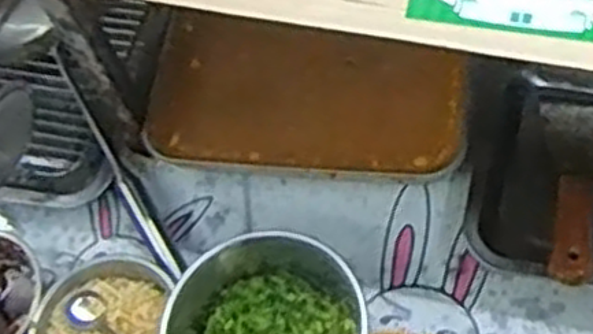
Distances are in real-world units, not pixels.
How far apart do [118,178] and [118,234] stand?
46 mm

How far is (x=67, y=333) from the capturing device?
668mm

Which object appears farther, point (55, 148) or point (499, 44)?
point (55, 148)

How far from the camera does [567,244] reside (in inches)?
24.14

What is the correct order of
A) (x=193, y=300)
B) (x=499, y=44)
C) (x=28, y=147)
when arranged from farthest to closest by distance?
(x=28, y=147)
(x=193, y=300)
(x=499, y=44)

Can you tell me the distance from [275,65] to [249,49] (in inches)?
1.13

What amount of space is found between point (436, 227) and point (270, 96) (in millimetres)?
180

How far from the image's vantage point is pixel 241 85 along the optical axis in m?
0.768

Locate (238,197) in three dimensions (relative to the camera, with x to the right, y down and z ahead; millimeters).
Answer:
(-46, 25, 745)

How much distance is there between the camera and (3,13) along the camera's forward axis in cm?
78.5

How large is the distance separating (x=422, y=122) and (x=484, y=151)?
0.177ft

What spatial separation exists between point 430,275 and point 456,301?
0.094 ft

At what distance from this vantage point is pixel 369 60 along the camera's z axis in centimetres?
74.2

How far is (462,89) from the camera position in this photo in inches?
27.79

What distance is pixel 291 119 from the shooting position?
0.744 m

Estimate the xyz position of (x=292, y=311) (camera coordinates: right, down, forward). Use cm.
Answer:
(-0.2, 10.8, 67.8)

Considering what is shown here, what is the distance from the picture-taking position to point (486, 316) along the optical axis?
25.99 inches

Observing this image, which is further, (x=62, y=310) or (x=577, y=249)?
(x=62, y=310)

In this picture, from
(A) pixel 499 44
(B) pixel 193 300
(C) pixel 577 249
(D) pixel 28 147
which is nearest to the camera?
(A) pixel 499 44

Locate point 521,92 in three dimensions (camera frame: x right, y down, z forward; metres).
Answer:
(0.186, -0.062, 0.723)

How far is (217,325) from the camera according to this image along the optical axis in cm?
66.9

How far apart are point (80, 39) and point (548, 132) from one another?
36.7 cm

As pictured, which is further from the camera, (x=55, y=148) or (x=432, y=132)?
(x=55, y=148)
